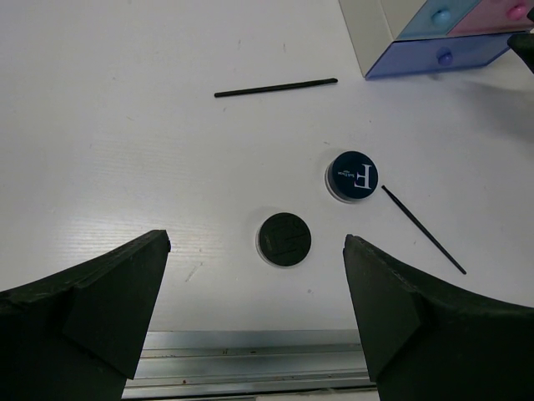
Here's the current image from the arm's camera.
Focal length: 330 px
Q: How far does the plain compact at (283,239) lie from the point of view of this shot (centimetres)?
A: I'd estimate 37.6 centimetres.
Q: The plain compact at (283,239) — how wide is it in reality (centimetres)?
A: I'd put it at 6.3 centimetres.
